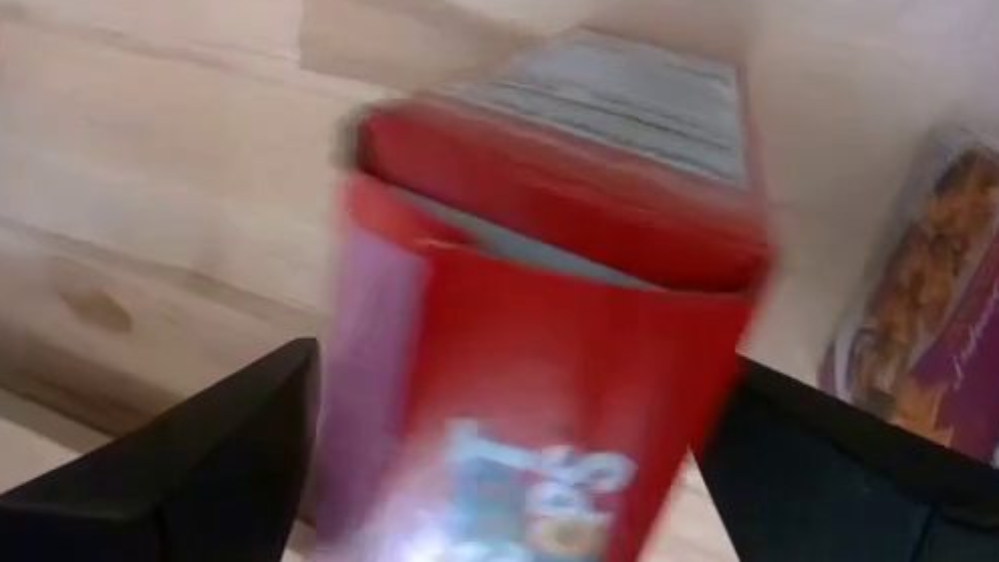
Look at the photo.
To reach the red cereal box at column 558, row 252, the pink Raisin Bran box at column 957, row 355 would have to move horizontally in the image, toward the left.
Sliding the pink Raisin Bran box at column 957, row 355 over to the red cereal box at column 558, row 252 would move it in the image in this vertical direction: up.
the red cereal box at column 558, row 252 is the destination; in depth from the camera, the pink Raisin Bran box at column 957, row 355 goes closer
